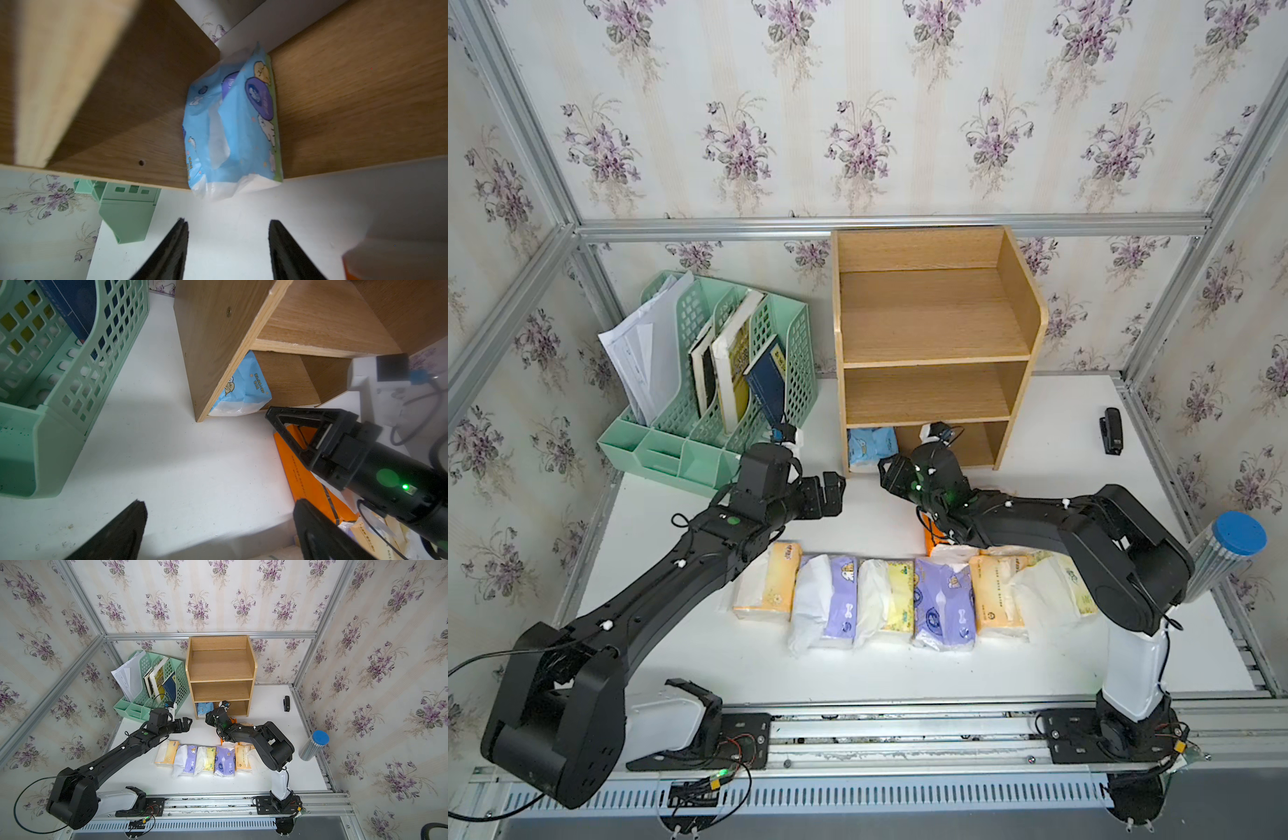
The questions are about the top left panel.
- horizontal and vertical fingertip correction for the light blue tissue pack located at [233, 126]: right 1 centimetre; up 4 centimetres
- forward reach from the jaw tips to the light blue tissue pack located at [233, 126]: 5 centimetres
